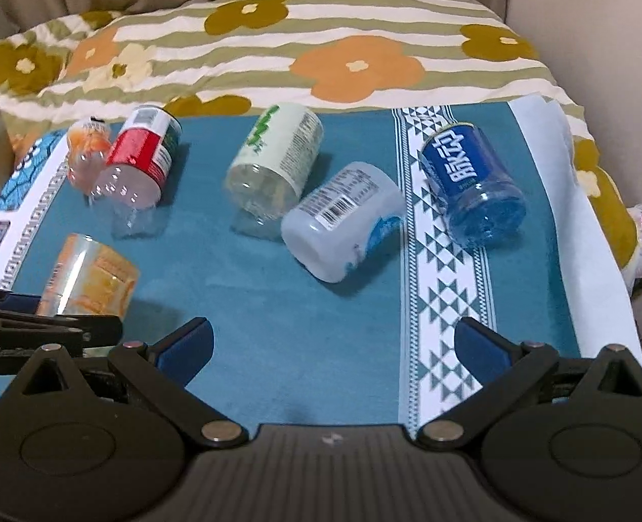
What depth does the camera see the surface at (x=314, y=243) at? Roughly is fine.
Its depth is about 0.24 meters.
I'd like to know the distance between the surface at (x=61, y=208) and the surface at (x=396, y=401). Roughly is fine.
Roughly 0.39 meters.
Find the distance between the surface at (x=560, y=260) and the camera. Roughly is fine.
The depth is 0.25 meters.
I'd like the distance from the camera to the surface at (x=354, y=122). Roughly is fine.
Approximately 0.38 meters.
Give me the depth of the surface at (x=520, y=375). Roughly is fine.
Roughly 0.07 meters from the viewpoint.
What's the distance from my viewpoint to the surface at (x=61, y=208)? Roughly is fine.
Approximately 0.35 meters.
Say the depth of the surface at (x=109, y=10). Roughly is fine.
The depth is 1.17 meters.
